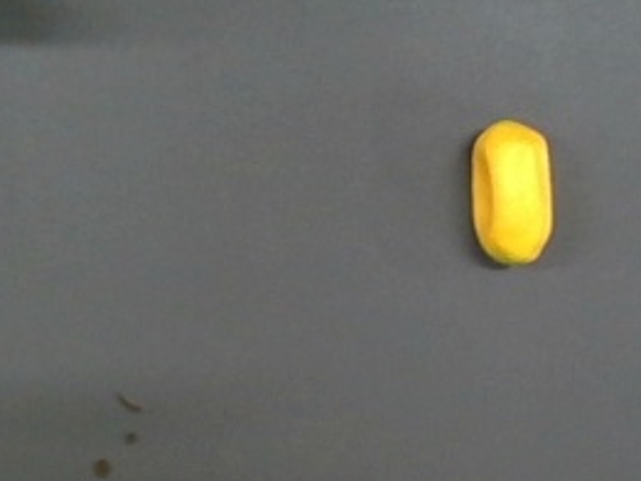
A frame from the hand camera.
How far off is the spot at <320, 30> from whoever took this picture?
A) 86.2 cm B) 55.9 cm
B) 55.9 cm
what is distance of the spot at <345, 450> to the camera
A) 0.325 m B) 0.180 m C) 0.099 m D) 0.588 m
D) 0.588 m
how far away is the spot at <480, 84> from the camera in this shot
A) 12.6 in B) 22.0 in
B) 22.0 in
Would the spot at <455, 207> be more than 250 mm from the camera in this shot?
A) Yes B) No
A) Yes
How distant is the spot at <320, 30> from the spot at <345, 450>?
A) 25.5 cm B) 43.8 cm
A) 25.5 cm
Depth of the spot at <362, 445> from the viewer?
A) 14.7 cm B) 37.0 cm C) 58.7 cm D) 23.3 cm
C) 58.7 cm
